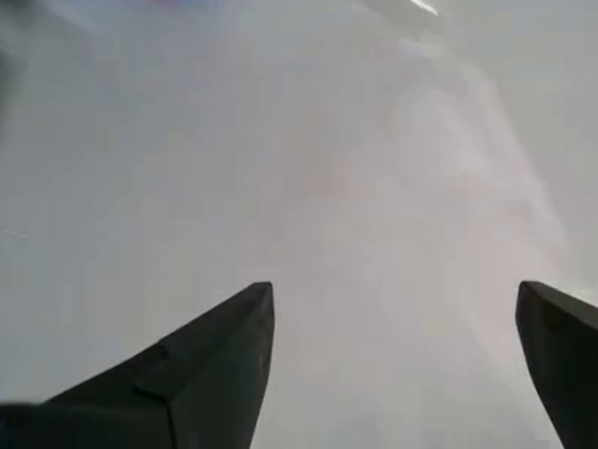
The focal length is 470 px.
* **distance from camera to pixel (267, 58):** 15.0 inches
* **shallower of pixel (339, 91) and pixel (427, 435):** pixel (427, 435)
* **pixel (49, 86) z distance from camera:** 19.0 inches
